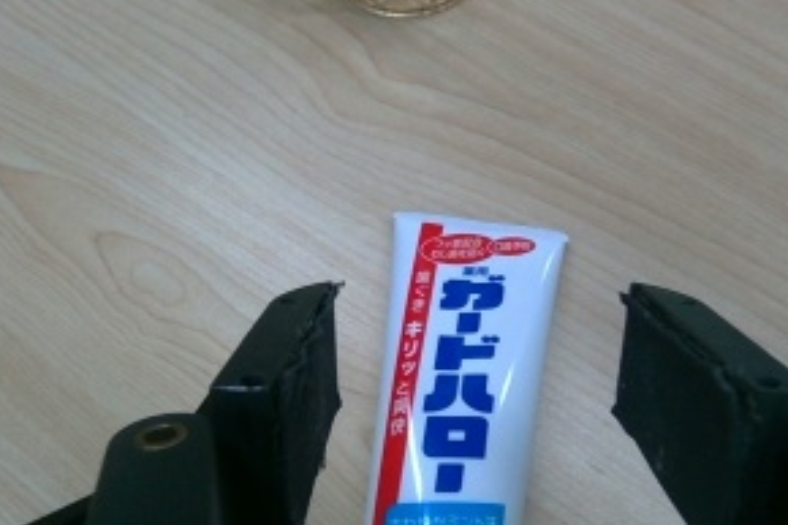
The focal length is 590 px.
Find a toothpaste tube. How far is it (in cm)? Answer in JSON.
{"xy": [474, 267], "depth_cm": 19.4}
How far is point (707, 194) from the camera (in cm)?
21.8
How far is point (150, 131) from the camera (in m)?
0.236
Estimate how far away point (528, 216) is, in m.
0.217
